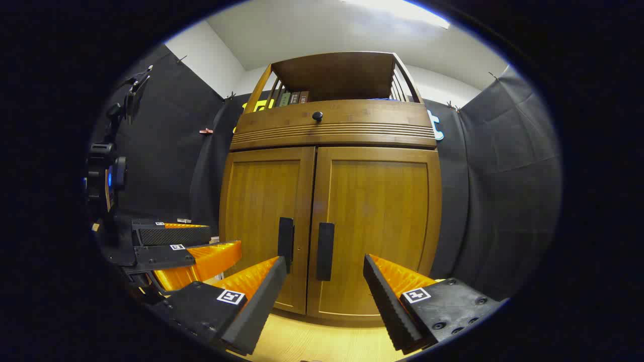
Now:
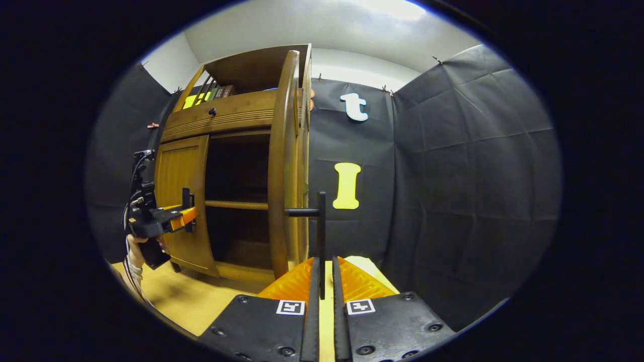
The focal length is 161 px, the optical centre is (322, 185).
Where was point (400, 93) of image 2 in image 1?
[466, 110]
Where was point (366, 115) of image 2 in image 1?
[441, 134]
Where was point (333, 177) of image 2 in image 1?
hidden
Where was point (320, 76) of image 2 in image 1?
hidden
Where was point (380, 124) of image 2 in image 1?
[453, 143]
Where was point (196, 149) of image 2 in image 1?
[296, 163]
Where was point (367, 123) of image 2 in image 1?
[443, 143]
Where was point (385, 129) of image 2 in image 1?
[458, 149]
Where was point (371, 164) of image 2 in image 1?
[449, 186]
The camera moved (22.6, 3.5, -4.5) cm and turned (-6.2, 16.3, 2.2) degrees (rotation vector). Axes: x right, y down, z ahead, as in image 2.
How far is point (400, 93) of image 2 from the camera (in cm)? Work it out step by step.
Same point in image 1: (466, 110)
Lens distortion: too large to triangulate
Depth by eye: about 95.0 cm
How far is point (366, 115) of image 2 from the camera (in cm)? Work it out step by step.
Same point in image 1: (441, 134)
Lens distortion: too large to triangulate
Depth by eye: about 103.4 cm
